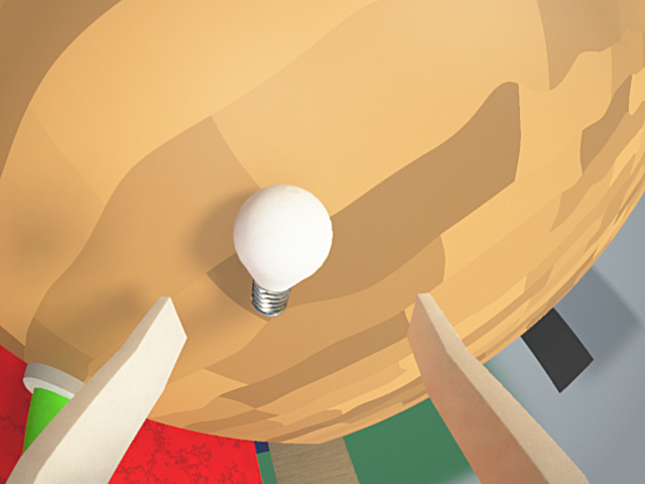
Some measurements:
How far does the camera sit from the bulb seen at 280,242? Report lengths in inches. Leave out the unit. 3.1
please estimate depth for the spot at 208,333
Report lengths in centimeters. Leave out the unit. 14.6
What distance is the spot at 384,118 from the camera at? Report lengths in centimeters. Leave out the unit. 9.6
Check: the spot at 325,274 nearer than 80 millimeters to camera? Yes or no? no
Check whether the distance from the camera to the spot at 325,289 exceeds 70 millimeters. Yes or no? yes
